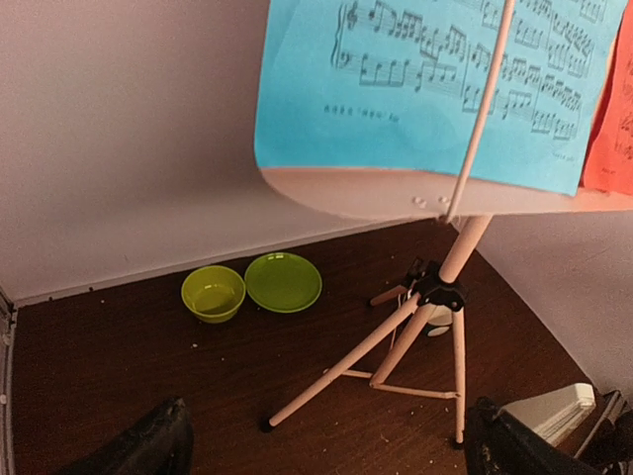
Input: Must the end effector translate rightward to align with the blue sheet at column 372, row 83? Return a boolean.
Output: true
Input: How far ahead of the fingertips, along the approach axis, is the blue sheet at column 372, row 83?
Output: About 61 mm.
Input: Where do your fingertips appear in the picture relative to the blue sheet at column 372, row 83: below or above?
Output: Below.
